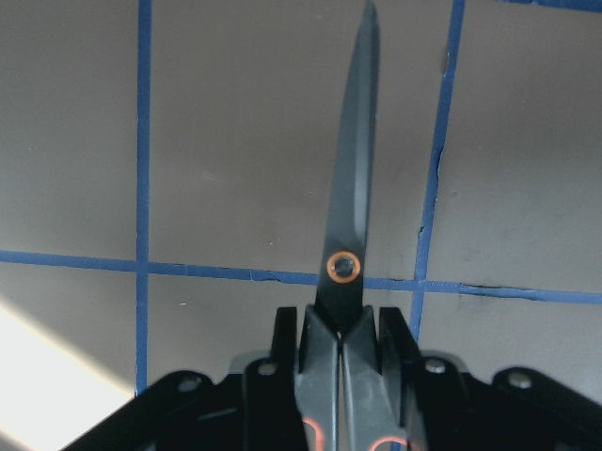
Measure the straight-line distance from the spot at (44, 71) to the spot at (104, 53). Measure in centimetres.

~5.0 cm.

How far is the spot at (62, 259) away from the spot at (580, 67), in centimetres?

~45.5 cm.

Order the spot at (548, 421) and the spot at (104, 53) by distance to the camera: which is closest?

The spot at (548, 421).

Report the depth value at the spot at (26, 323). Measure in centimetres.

~38.1 cm.

